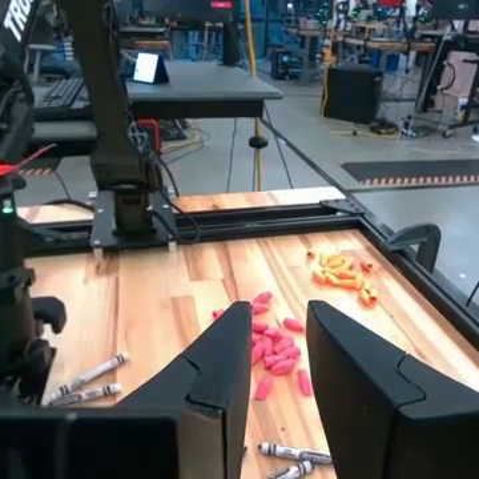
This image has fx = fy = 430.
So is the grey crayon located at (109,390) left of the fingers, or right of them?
left
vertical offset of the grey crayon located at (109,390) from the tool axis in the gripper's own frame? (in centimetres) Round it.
down by 22 cm
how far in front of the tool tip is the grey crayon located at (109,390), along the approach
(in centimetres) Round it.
23 cm
